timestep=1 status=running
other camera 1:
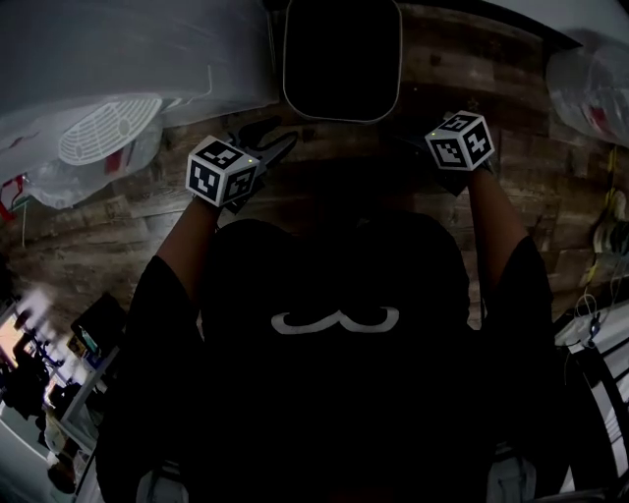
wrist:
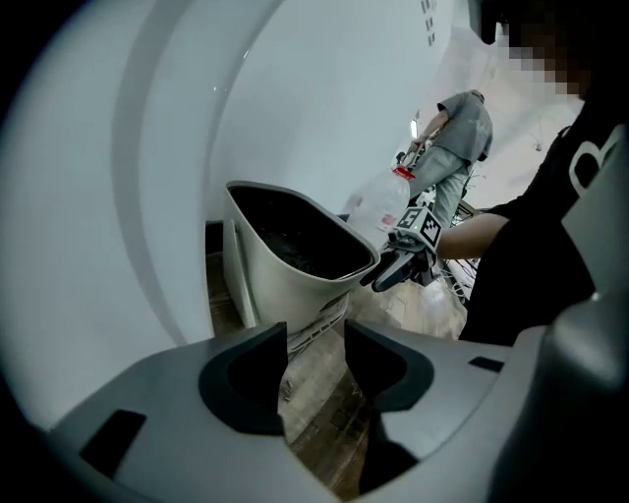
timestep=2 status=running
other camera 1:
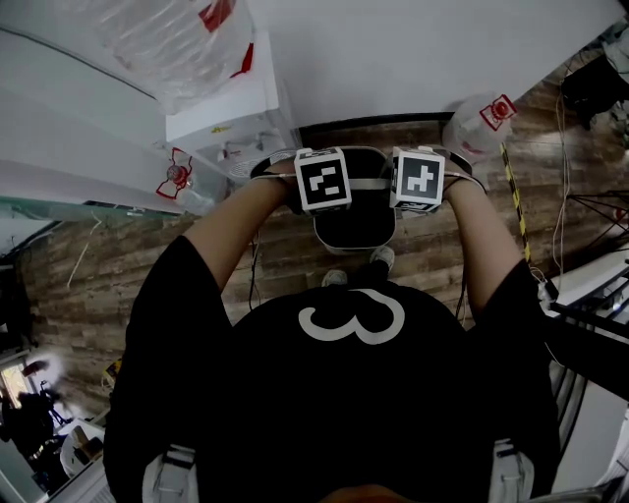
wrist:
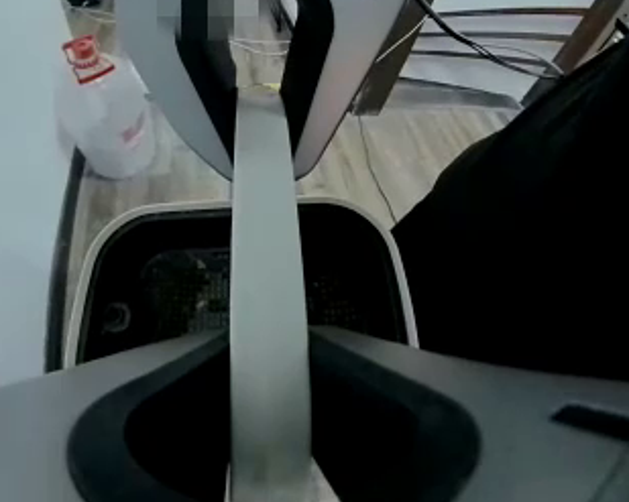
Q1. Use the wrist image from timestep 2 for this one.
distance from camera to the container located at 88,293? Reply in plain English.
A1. The estimated depth of the container located at 88,293 from the camera is 0.227 m.

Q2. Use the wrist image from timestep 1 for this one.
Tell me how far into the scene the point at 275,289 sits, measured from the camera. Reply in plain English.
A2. The z-distance from the camera to the point at 275,289 is 0.140 m.

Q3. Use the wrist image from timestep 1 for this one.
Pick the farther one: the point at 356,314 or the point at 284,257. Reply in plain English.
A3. Ranking the point at 356,314 and the point at 284,257 by depth, the farther comes out as the point at 356,314.

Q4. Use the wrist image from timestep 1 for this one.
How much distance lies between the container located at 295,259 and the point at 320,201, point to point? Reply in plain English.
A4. The segment joining the container located at 295,259 and the point at 320,201 has a length of 0.438 m.

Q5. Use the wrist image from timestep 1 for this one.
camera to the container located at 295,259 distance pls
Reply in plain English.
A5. The camera sees the container located at 295,259 at a depth of 0.274 m.

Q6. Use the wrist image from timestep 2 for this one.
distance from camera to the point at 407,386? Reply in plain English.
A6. The depth of the point at 407,386 is 0.065 m.

